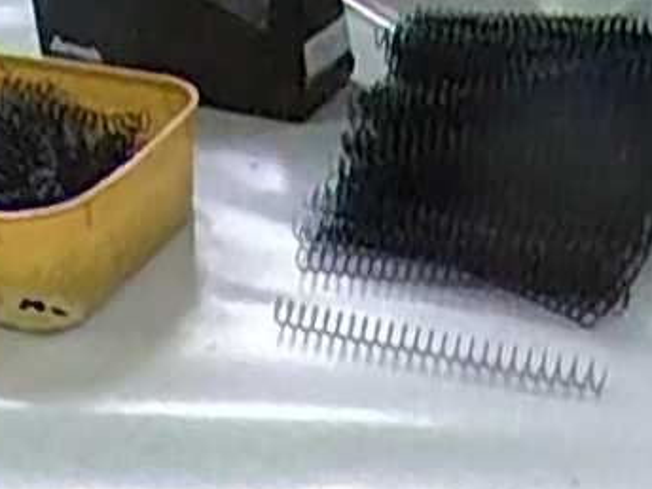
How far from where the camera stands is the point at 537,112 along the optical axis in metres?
0.629

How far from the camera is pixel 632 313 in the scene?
57.9 centimetres

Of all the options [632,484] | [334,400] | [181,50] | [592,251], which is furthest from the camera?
[181,50]

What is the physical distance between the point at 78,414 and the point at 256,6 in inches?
12.44

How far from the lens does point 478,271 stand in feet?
2.013

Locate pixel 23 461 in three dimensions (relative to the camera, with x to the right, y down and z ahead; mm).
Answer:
(-125, 90, 511)

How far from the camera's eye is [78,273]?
58.9 cm

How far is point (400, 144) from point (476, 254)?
7.4 centimetres

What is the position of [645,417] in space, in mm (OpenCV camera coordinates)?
(128, 70, 520)

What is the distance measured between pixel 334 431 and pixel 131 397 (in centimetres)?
9.0

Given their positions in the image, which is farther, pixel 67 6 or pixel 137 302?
pixel 67 6

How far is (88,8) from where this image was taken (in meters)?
0.807

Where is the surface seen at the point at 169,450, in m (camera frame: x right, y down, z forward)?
(-0.065, 0.086, 0.523)

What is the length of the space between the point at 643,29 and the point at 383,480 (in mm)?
380

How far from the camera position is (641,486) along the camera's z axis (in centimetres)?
49.5

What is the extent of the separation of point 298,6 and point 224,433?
0.310 metres

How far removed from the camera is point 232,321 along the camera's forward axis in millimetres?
593

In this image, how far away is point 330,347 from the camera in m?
0.577

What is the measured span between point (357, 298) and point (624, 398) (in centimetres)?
14.1

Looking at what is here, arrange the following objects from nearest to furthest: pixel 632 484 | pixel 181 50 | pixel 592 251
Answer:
pixel 632 484 < pixel 592 251 < pixel 181 50

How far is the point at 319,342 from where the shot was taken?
58.0 cm

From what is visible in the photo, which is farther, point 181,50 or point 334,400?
point 181,50
